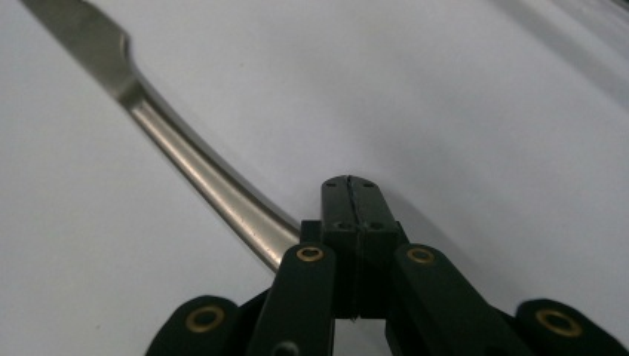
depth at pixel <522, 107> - 10.9 cm
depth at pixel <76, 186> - 12.3 cm
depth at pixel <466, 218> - 10.5 cm
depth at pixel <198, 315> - 5.6 cm
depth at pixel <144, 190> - 12.0 cm
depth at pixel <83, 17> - 13.7 cm
